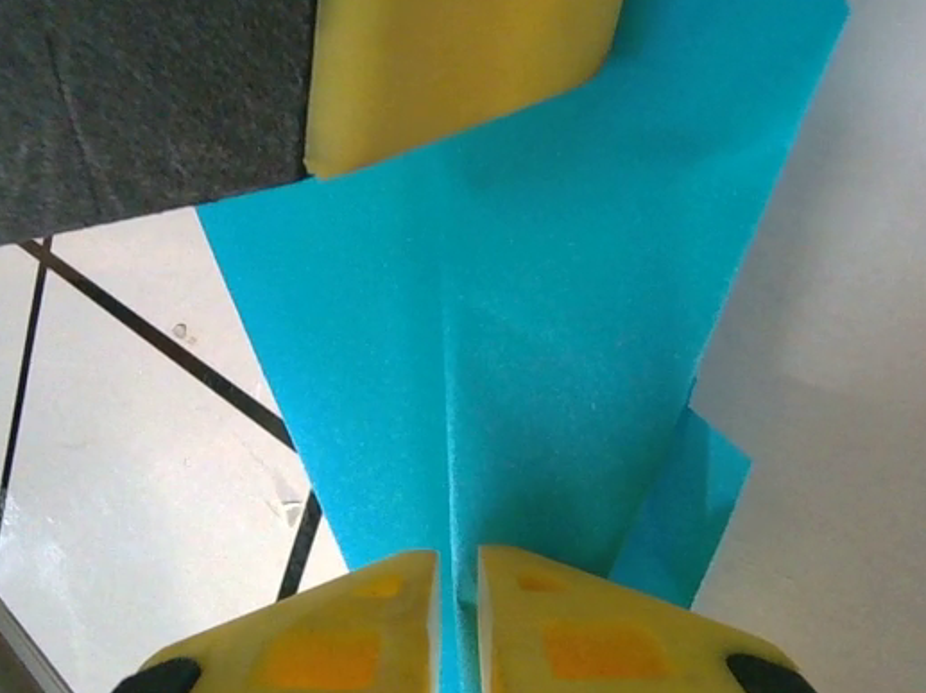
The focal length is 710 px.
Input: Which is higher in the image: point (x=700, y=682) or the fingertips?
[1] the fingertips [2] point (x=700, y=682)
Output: 1
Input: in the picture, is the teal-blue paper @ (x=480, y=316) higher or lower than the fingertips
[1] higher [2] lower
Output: 1
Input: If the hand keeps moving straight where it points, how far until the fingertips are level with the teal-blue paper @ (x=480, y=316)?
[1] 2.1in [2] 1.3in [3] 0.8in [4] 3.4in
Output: 3
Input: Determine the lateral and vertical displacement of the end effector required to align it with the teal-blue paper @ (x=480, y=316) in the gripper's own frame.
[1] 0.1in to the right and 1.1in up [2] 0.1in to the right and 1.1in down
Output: 1
